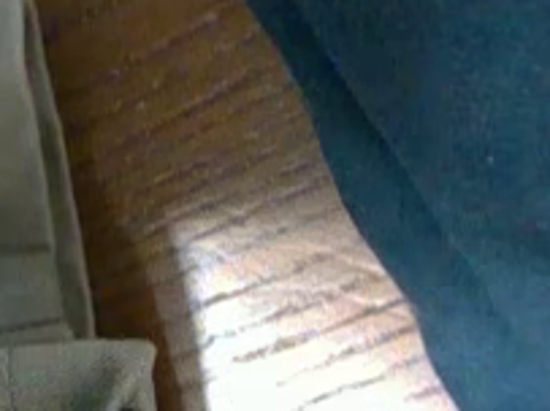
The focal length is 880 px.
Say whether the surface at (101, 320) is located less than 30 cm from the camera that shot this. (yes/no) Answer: yes
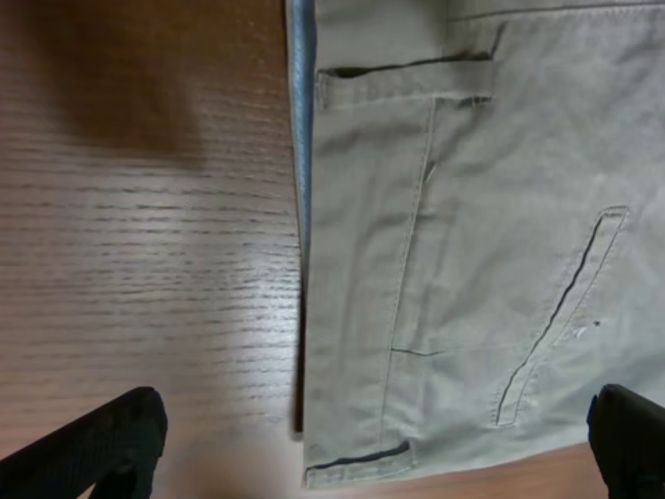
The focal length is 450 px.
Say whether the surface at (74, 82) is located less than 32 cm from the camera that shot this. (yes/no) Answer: yes
